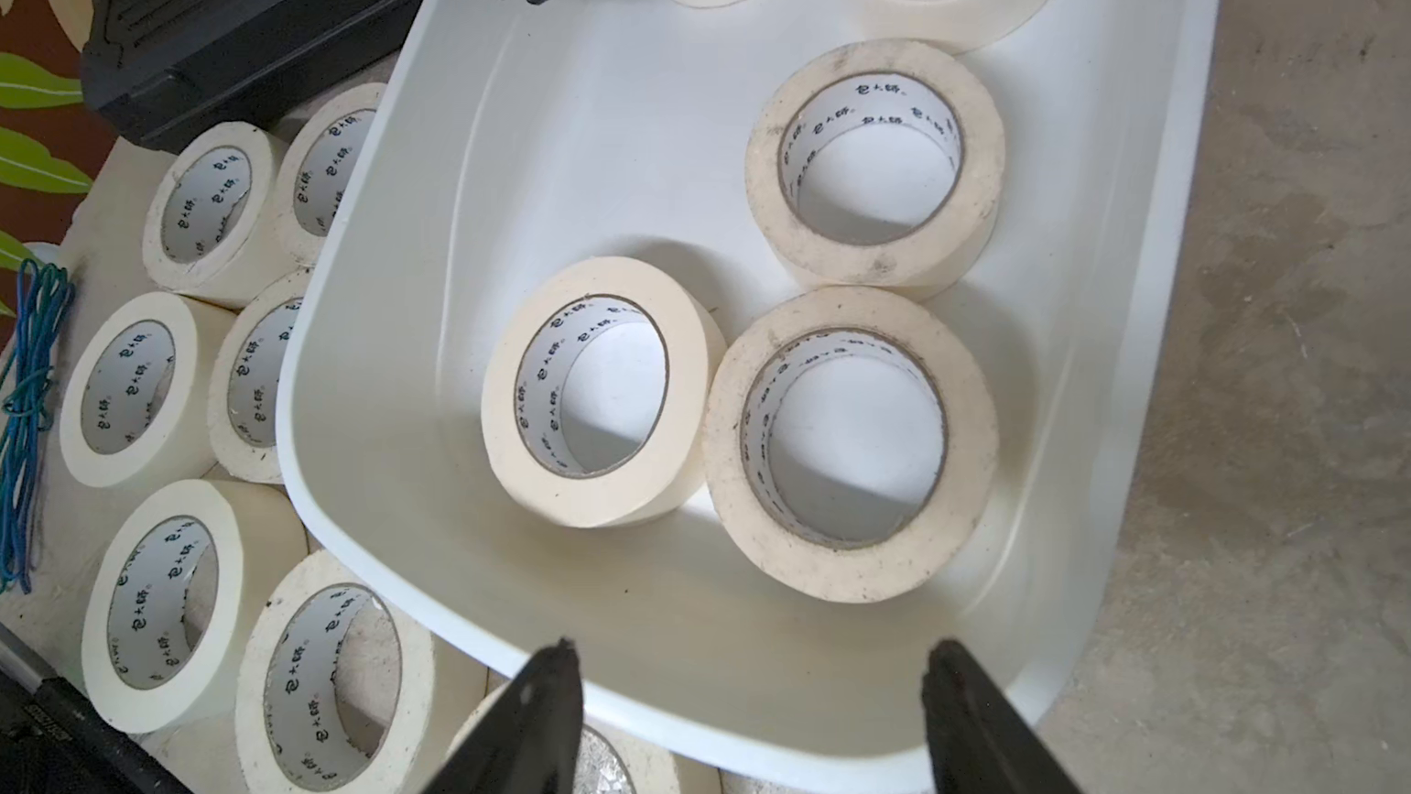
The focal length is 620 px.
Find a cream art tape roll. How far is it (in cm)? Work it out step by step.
Pixel: (878, 82)
Edge pixels: (747, 150), (1002, 181)
Size in the image = √((1002 − 747)² + (181 − 150)²) = 257 px
Actual size ≈ 11.1 cm
Depth = focal length × actual size ÷ size in the image = 620 × 11.1 ÷ 257 = 26.8 cm
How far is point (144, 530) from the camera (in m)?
0.35
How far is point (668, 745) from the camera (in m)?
0.18
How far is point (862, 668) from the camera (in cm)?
22.3
